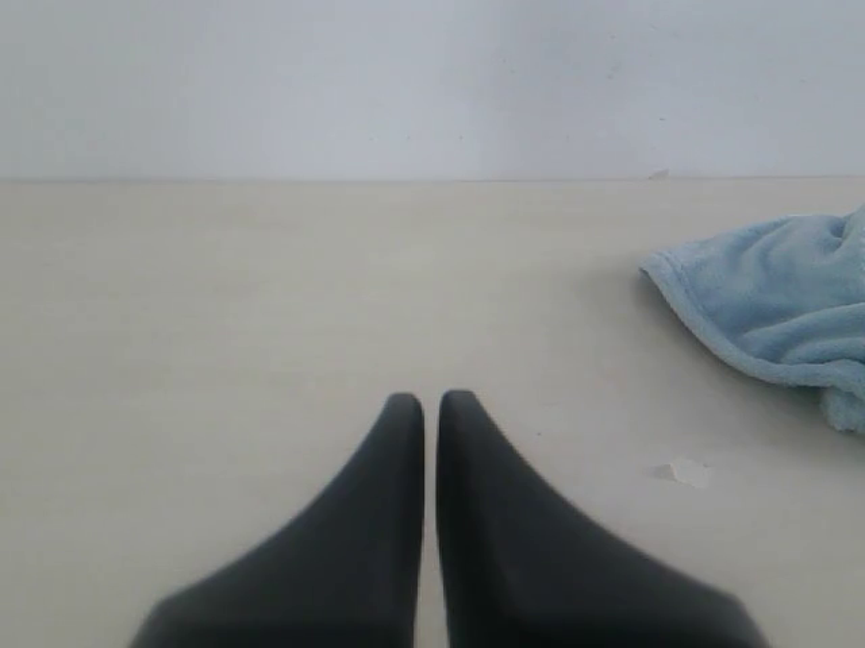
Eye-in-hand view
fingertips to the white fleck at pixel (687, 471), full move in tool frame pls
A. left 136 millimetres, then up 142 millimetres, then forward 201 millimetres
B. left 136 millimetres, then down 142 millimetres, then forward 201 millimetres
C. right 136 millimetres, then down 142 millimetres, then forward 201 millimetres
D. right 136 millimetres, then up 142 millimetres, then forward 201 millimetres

C

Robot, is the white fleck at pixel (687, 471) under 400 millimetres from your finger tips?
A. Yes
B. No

A

